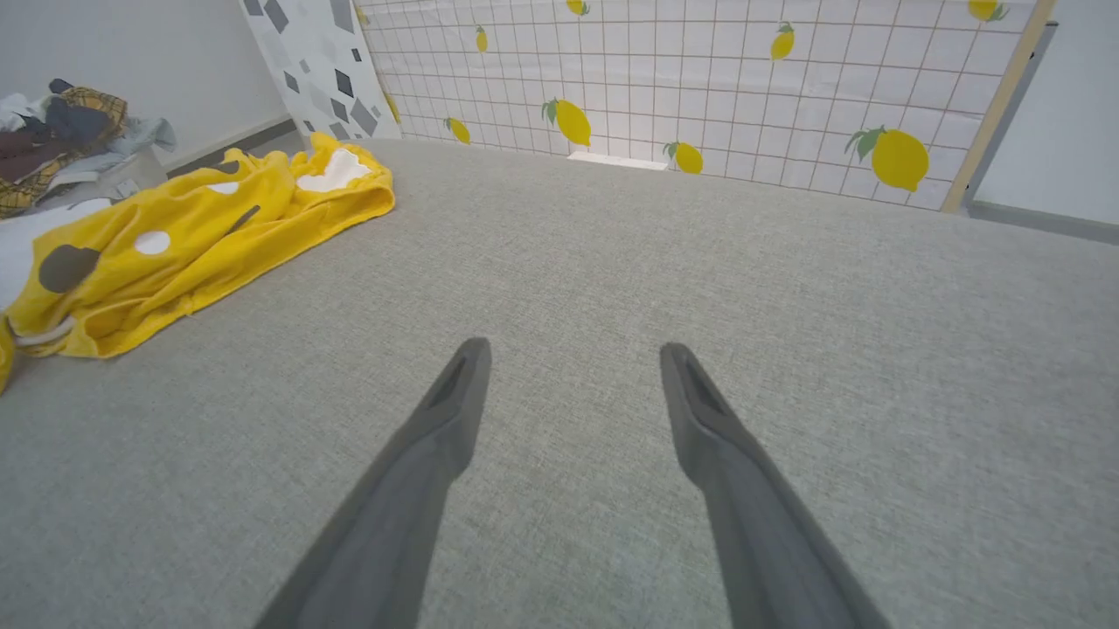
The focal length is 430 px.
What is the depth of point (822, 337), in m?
0.183
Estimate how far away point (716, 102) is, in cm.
72.9
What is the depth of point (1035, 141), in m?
0.672
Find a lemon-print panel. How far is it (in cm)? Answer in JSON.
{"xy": [787, 79], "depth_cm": 65.4}
